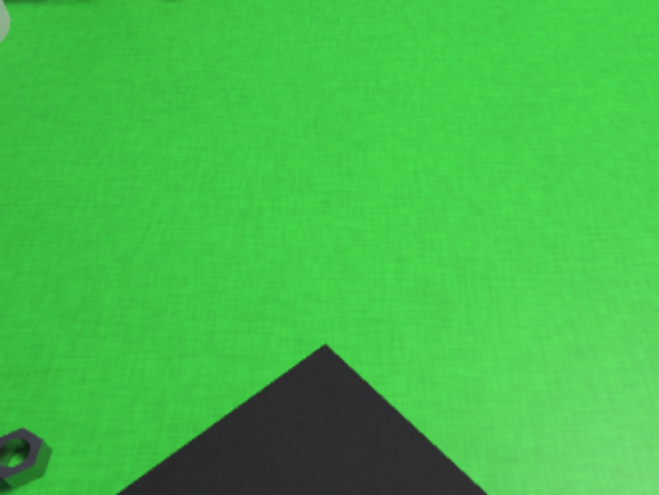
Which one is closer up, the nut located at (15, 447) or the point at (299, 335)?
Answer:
the nut located at (15, 447)
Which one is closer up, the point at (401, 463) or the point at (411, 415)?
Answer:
the point at (401, 463)
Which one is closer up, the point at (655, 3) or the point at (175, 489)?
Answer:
the point at (175, 489)
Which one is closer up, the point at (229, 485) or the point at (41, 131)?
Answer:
the point at (229, 485)
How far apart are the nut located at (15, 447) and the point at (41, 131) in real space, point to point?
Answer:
about 18.8cm
